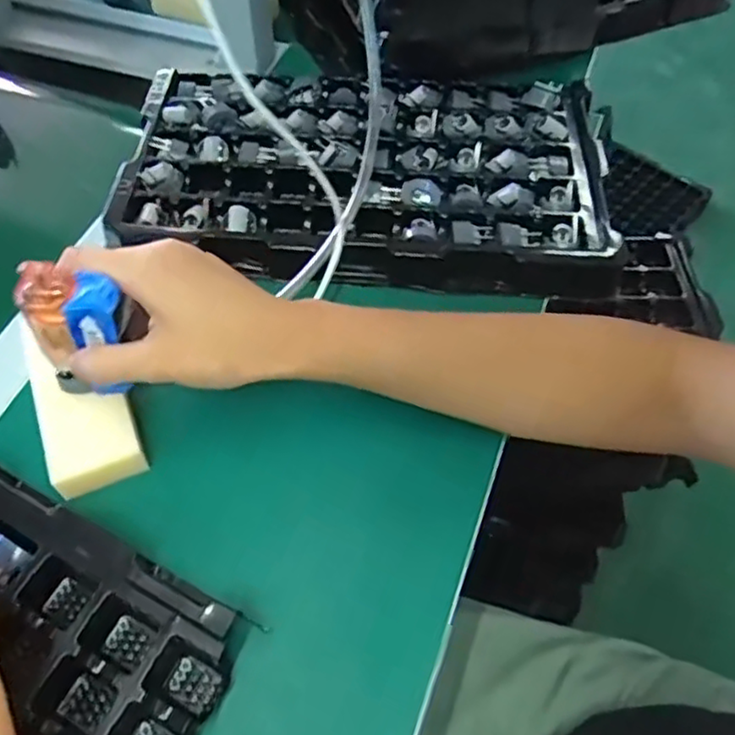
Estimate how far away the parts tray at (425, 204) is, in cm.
51.6
